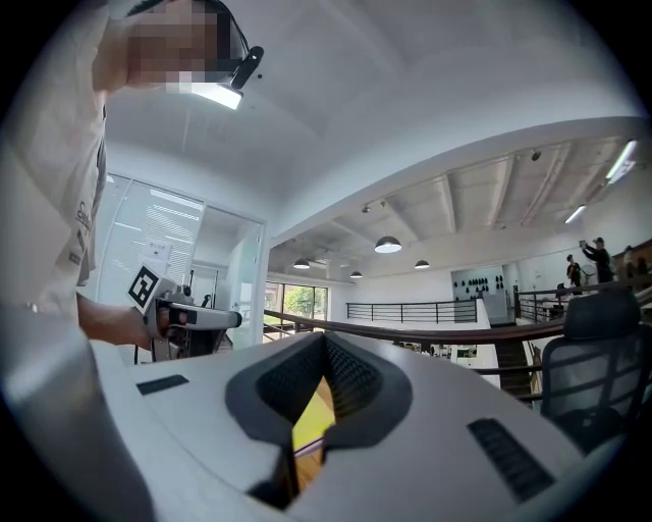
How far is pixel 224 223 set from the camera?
208.8cm

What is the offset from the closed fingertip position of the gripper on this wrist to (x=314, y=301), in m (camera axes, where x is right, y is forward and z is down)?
(-0.693, 6.790, 2.008)

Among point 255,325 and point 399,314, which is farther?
point 399,314

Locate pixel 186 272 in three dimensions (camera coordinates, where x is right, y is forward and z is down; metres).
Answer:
(-1.685, 1.421, 0.190)

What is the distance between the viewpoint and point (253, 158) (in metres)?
2.258

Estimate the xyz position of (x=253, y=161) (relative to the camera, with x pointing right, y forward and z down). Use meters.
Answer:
(-1.329, 2.258, -1.658)

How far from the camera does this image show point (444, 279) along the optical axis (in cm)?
510.8

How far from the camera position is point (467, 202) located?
3.413 metres

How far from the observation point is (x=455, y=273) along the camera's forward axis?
561.6 cm

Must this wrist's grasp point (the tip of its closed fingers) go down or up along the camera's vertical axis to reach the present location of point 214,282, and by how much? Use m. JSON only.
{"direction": "down", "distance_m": 0.573}

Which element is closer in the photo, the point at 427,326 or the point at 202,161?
the point at 202,161

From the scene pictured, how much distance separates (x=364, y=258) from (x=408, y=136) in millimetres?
6237

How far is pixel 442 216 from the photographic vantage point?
429.6 centimetres

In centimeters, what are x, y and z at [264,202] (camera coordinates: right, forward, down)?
(-107.8, 234.9, -90.1)

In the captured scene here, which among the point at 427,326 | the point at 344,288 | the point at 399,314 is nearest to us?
the point at 427,326

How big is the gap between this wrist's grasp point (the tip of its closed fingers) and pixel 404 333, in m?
1.019

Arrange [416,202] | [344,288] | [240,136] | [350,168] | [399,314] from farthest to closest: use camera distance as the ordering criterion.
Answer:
1. [344,288]
2. [399,314]
3. [416,202]
4. [240,136]
5. [350,168]

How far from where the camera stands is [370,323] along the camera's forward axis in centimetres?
624.6

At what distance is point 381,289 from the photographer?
6.492 meters

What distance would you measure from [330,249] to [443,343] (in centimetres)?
545.3

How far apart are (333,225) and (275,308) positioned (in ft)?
13.189

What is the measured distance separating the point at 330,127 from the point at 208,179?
195.5 centimetres

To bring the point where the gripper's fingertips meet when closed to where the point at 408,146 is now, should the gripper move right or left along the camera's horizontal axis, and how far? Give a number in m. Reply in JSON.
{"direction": "right", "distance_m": 0.668}

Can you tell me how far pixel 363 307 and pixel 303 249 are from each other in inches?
146.70

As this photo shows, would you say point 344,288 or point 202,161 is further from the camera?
point 344,288

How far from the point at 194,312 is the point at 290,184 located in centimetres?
272.0

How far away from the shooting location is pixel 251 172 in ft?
7.269
